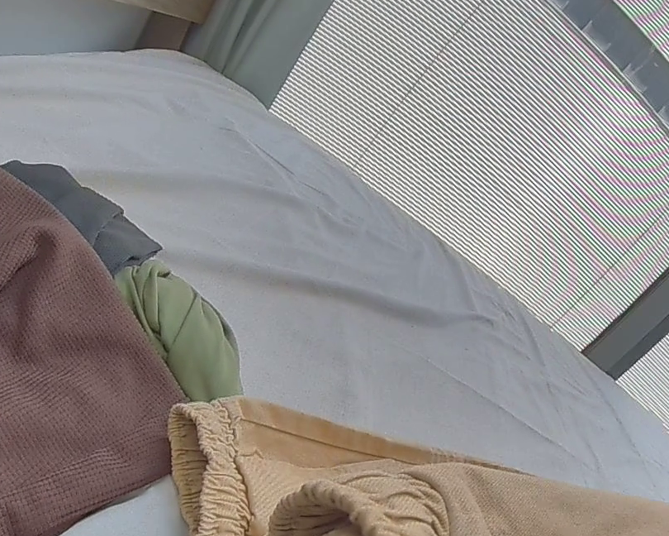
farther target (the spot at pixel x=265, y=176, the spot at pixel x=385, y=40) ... the spot at pixel x=385, y=40
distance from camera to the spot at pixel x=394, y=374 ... 44.3 cm
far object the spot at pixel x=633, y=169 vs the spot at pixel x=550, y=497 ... the spot at pixel x=633, y=169
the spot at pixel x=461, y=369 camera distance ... 54.6 cm
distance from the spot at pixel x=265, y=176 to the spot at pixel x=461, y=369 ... 41.8 cm
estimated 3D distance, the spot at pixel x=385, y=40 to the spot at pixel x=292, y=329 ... 96.5 cm
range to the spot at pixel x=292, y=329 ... 40.9 cm
